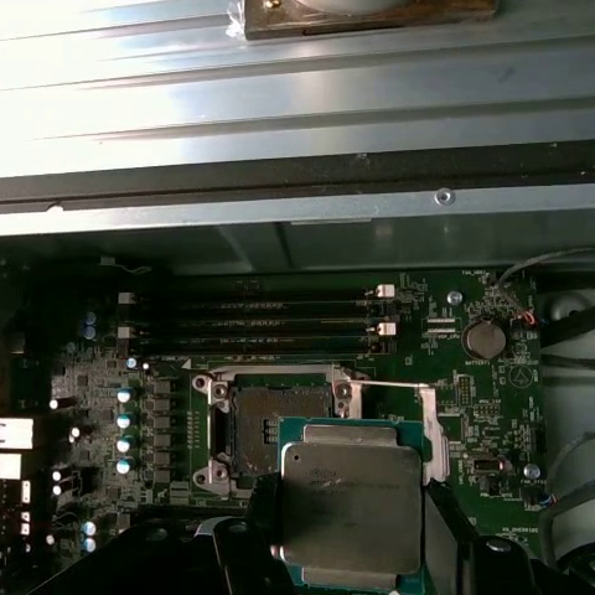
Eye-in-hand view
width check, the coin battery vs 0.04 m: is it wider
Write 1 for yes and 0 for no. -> 0
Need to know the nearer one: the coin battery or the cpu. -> the cpu
